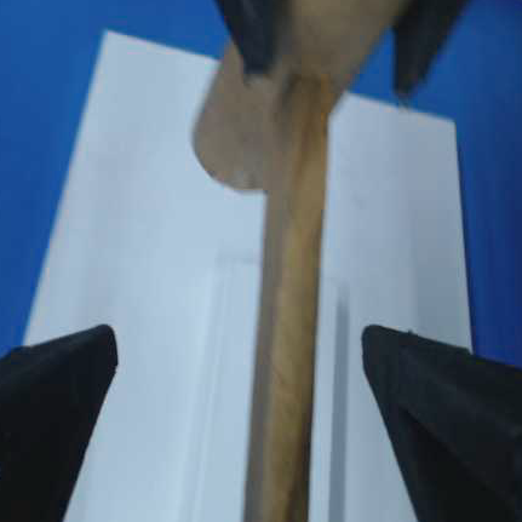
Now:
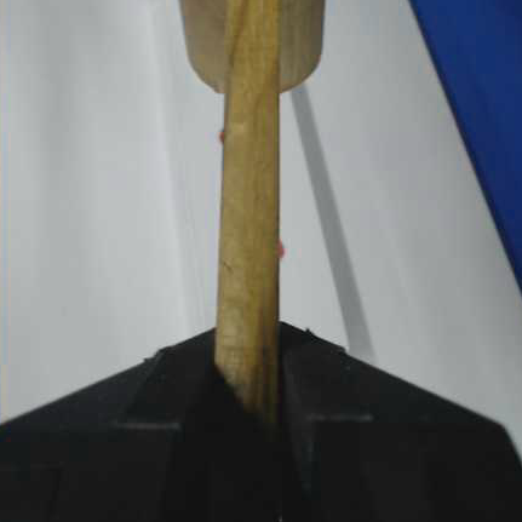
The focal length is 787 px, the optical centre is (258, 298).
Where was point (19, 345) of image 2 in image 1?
out of view
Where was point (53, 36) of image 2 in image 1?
[112, 262]
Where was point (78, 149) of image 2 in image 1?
[102, 416]
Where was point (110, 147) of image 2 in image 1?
[138, 423]
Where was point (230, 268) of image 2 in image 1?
moved
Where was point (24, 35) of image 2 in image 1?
[82, 251]
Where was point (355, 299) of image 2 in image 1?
out of view
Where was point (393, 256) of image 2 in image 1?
out of view
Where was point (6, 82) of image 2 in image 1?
[48, 306]
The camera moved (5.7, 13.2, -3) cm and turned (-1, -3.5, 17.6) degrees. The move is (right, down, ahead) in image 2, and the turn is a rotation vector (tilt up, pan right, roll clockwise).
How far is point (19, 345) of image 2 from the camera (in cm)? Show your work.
In image 1: out of view, so can't triangulate
Depth ≈ 32.6 cm
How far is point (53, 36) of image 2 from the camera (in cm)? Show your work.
In image 1: (112, 262)
Lens distortion: small
With the camera's turn undone = (112, 262) rotated by (1, 3.5, -17.6) degrees = (154, 287)
Disparity in y = 287 − 36 = 251 px
Pixels from centre = 287 − 298 = -11 px
Depth = (focal length × move down − pixels from centre × move ahead) / disparity = (787 × 13.2 − (-11) × (-3)) / 251 = (10388.4 − 33) / 251 = 10355.4 / 251 = 41.3 cm
